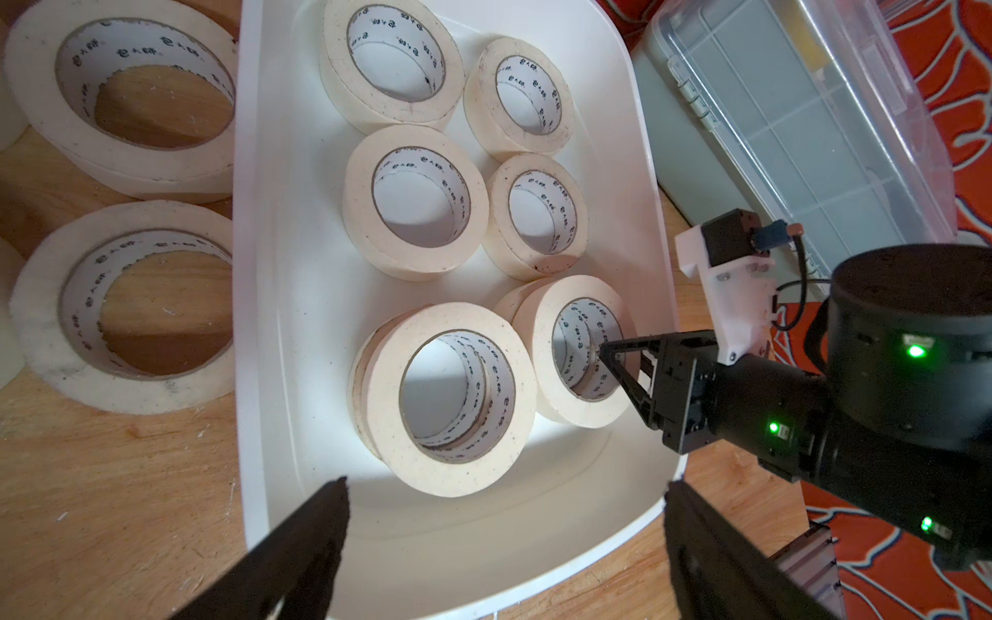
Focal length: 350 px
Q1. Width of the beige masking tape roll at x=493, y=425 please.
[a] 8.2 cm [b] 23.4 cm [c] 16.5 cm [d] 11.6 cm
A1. d

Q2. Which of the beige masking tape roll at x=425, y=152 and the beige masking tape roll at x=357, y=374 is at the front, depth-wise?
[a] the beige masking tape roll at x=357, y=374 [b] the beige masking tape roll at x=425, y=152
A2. a

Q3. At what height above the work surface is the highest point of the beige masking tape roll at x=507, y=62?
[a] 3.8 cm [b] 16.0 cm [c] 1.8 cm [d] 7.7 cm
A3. a

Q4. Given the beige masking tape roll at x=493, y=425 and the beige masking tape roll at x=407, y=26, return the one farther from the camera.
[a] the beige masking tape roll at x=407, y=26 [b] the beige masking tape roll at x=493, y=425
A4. a

